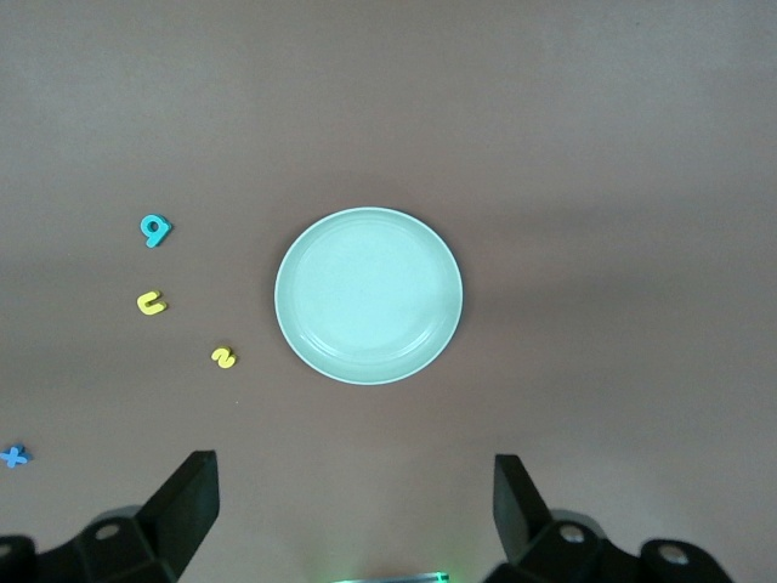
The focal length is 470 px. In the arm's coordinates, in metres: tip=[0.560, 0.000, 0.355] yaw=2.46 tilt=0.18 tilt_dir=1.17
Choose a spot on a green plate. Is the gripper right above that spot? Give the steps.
Green plate: pixel (369, 295)
Spot straight below the gripper: (360, 253)
Gap right in the picture ≈ 0.009 m
Gap up in the picture ≈ -0.047 m
Picture right, in the arm's axes = (cos(yaw), sin(yaw)) = (cos(2.46), sin(2.46)) = (-0.777, 0.630)
Picture up, in the arm's axes = (-sin(yaw), cos(yaw)) = (-0.630, -0.777)
Move = gap right × picture right + gap up × picture up = 0.009 × (-0.777, 0.630) + (-0.047) × (-0.630, -0.777) = (0.023, 0.042) m
Target = tip + move = (0.560, 0.000) + (0.023, 0.042) = (0.583, 0.042) m
Length of the move = √(0.023² + 0.042²) = 0.048 m
Lined up (within 0.02 m)? 0.048 ≥ 0.02, so no
